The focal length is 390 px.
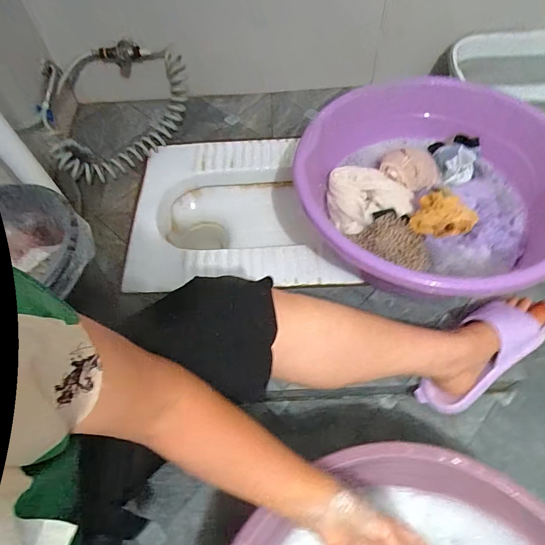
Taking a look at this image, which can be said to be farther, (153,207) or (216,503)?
(153,207)

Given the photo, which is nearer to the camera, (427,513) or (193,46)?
(427,513)

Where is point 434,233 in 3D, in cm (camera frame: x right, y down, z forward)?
(29.4, -7.1, 70.7)

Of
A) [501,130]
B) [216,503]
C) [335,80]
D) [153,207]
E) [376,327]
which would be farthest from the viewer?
[335,80]

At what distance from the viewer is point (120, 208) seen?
926mm

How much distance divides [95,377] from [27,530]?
9.2cm

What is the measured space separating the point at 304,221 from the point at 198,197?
28.1 cm

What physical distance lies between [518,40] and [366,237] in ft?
2.28

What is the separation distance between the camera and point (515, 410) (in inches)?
26.87

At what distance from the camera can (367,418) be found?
2.277ft

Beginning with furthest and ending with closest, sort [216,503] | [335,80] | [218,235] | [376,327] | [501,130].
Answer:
[335,80] > [218,235] > [501,130] > [216,503] > [376,327]

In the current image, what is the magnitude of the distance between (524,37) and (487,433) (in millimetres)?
913

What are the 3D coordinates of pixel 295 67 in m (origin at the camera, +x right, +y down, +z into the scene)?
(0.070, -0.636, 1.209)

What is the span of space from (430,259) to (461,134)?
32.4 cm

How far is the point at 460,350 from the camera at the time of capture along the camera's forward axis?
0.57 meters

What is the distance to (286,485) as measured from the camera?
403 mm

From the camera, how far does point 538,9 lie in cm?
108.7

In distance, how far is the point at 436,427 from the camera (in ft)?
2.22

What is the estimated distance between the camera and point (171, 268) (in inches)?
31.64

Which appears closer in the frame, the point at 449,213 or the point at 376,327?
the point at 376,327

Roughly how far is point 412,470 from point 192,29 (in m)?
1.17

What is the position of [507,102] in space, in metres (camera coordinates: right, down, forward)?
(0.435, -0.314, 0.722)

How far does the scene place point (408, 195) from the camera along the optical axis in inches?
31.41
